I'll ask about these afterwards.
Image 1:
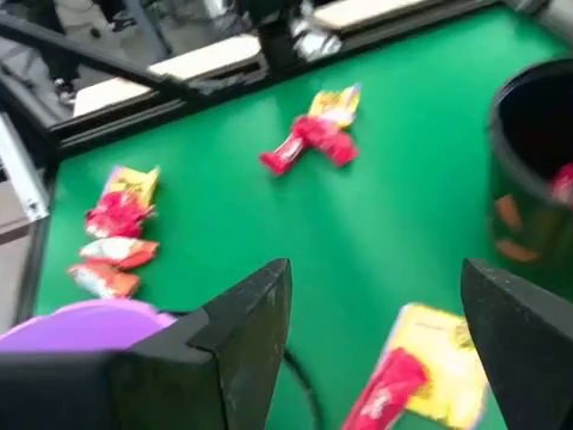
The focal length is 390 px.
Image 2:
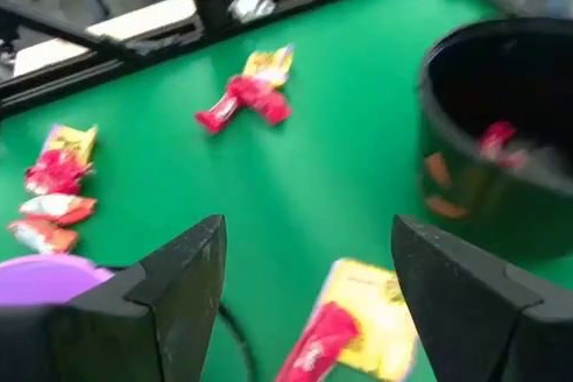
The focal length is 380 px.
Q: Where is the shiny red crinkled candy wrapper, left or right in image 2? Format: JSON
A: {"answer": "left"}
